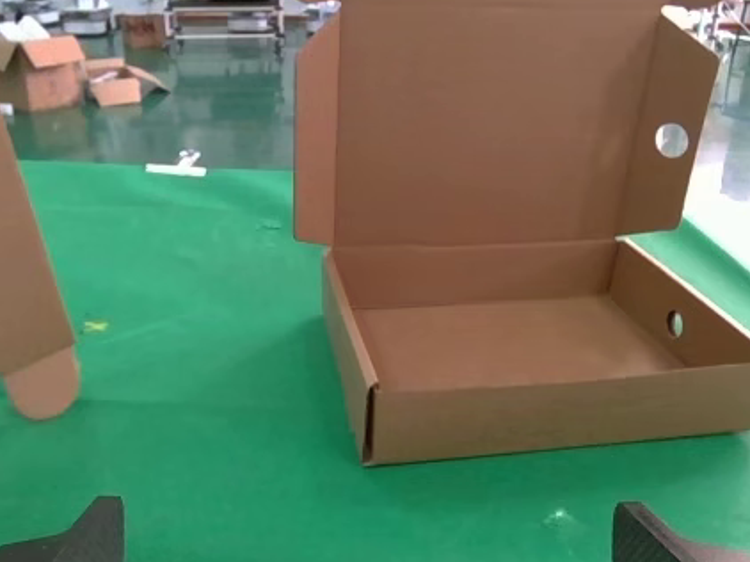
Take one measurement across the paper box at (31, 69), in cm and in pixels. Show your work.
True size ≈ 30.0 cm
Edge pixels: (30, 111), (32, 42)
Apparent size = sqrt((32 - 30)^2 + (111 - 42)^2) = 69 px
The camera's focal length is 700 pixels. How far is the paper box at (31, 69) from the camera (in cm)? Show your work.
Depth = focal length * true size / apparent size = 700 * 30.0 / 69 = 304.3 cm
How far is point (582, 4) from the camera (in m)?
0.444
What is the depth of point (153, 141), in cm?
289.5
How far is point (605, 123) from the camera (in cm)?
48.5
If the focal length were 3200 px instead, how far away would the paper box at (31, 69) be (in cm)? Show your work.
Depth = focal length * true size / apparent size = 3200 * 30.0 / 69 = 1391.3 cm
